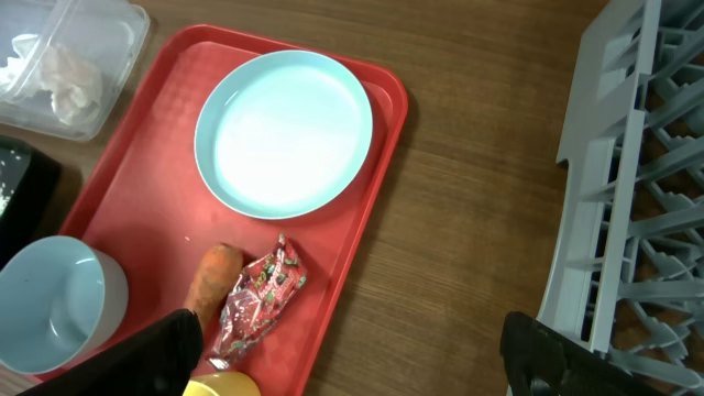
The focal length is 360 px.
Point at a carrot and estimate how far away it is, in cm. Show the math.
Location: (221, 262)
Endpoints: (194, 278), (227, 294)
Size in the image = sqrt((227 - 194)^2 + (294 - 278)^2) = 37 px
Physical size ≈ 3.3 cm
Depth = focal length * physical size / size in the image = 360 * 3.3 / 37 = 32.1 cm
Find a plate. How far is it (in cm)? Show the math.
Location: (284, 128)
Endpoints: (196, 134), (371, 134)
Size in the image = 371 - 196 = 175 px
Physical size ≈ 18.4 cm
Depth = focal length * physical size / size in the image = 360 * 18.4 / 175 = 37.9 cm
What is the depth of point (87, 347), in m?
0.309
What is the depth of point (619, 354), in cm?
26.7
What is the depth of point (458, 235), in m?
0.333
